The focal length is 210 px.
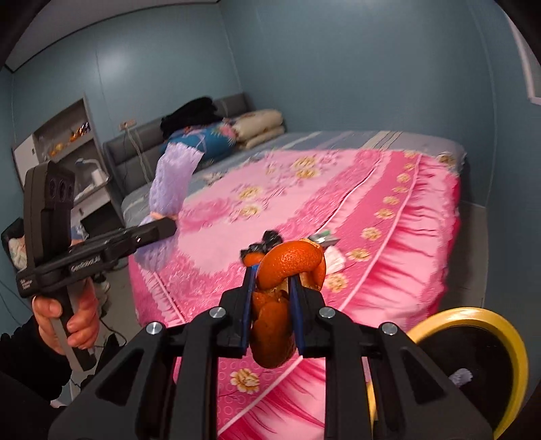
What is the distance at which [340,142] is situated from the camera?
1.339 meters

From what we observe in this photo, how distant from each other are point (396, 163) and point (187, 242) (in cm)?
87.9

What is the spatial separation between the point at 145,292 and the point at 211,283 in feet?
0.738

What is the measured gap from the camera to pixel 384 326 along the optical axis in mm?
67

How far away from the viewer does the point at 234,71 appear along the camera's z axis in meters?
2.219

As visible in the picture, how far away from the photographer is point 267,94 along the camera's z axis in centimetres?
211.8

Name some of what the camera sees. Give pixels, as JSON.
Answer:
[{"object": "yellow-rimmed bin", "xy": [473, 359]}]

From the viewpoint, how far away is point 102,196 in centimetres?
128.5

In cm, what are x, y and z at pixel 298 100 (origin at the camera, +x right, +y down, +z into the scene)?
(26.6, -123.0, 188.4)

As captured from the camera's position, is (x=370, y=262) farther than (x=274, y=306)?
Yes

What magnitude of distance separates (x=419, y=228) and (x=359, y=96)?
1.478 meters

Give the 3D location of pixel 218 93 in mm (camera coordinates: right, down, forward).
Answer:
(-677, -1574, 2201)

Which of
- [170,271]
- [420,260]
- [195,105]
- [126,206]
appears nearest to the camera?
[420,260]

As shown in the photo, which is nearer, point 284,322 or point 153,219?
point 284,322

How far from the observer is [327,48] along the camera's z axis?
4.317 feet

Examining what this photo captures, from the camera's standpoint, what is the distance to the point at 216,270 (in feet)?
1.733

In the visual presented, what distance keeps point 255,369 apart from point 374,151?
0.958m

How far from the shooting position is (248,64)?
2028 millimetres
